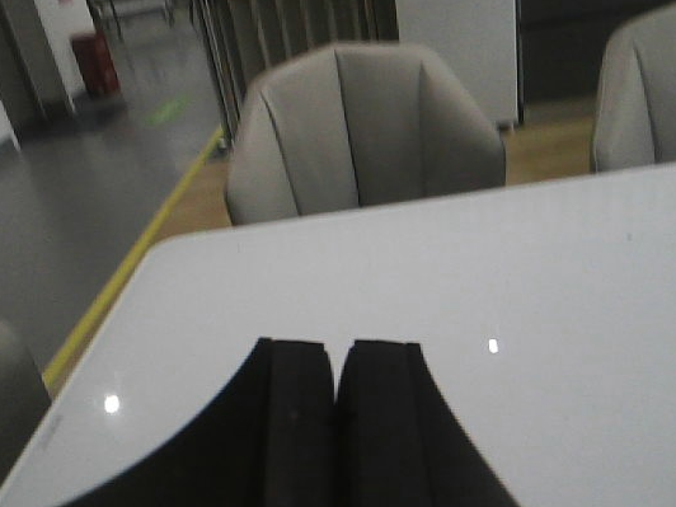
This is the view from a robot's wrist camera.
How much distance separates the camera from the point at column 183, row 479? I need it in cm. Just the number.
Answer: 7
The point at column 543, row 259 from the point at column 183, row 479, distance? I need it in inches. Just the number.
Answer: 27
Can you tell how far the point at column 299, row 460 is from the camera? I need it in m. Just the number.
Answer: 0.08
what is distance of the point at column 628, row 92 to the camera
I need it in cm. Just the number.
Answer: 97
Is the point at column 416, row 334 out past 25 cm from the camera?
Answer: Yep
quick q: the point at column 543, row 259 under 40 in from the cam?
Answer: Yep
